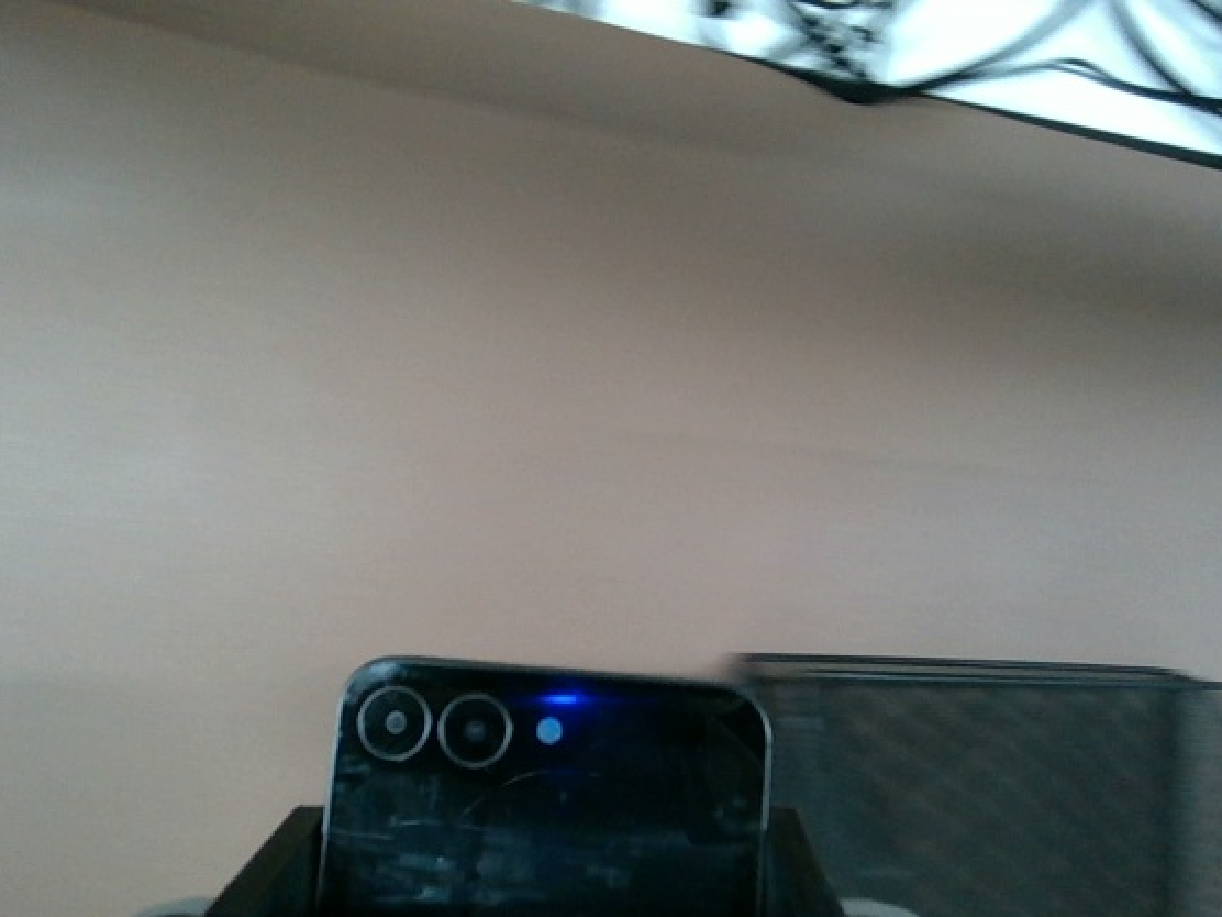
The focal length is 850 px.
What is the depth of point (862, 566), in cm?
38.7
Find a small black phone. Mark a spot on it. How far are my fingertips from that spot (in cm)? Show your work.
Where the fingertips would meet: at (551, 841), depth ≈ 16.4 cm
Small black phone: at (541, 874), depth ≈ 13.7 cm
Forward = object depth - fingertip depth = 13.7 - 16.4 = -2.7 cm
Right of the fingertips ≈ 0.0 cm
Down from the fingertips ≈ -0.4 cm
Distance = sqrt(forward^2 + right^2 + down^2) = sqrt((-2.7)^2 + 0.0^2 + (-0.4)^2) = 2.7 cm
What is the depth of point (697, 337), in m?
0.38
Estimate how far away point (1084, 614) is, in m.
0.41
